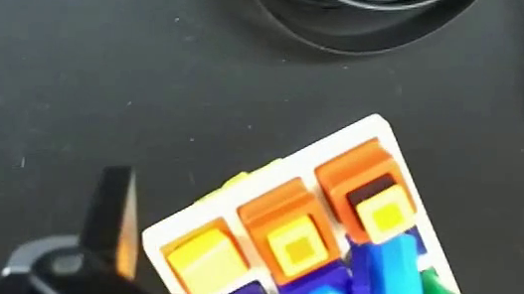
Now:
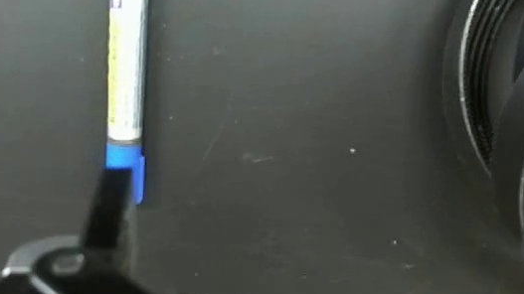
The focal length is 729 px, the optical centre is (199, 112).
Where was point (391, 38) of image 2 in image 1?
out of view
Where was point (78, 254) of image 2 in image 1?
on the gripper
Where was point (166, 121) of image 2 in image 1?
out of view
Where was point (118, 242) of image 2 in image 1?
on the gripper
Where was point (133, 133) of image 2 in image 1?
out of view
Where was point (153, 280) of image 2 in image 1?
out of view
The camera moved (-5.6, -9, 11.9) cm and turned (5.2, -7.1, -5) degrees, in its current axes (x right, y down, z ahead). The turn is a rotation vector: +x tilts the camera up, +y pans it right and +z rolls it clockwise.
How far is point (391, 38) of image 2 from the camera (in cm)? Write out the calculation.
In image 1: out of view, so can't triangulate
Depth by eye ≈ 37.4 cm
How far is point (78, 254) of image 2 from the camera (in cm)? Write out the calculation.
In image 1: it moves with the camera, so can't triangulate
Depth by eye ≈ 11.7 cm
